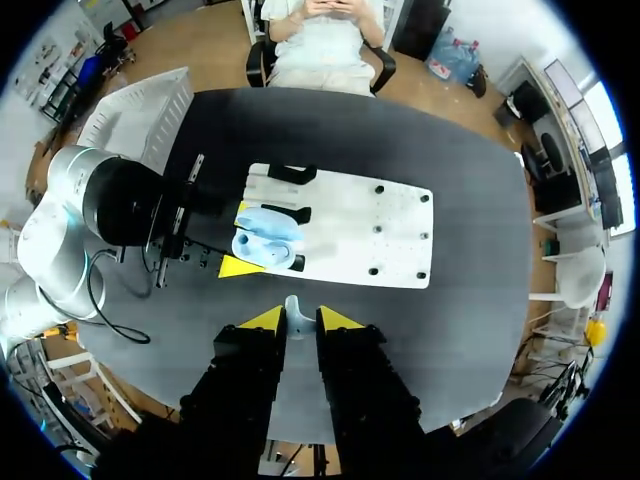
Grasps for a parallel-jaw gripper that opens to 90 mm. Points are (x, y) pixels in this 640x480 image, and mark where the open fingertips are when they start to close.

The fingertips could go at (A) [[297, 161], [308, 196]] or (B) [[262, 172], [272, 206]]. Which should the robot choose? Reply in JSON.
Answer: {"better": "A", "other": "slips"}

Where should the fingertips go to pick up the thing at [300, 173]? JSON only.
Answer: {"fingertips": [[290, 191], [295, 165]]}

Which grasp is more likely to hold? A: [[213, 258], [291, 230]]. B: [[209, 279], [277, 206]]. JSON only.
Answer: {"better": "B", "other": "too_narrow"}

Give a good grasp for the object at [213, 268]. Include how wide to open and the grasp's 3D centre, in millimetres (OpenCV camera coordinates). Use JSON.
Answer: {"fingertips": [[235, 214], [244, 286]], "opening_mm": 64, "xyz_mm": [-60, 14, 178]}

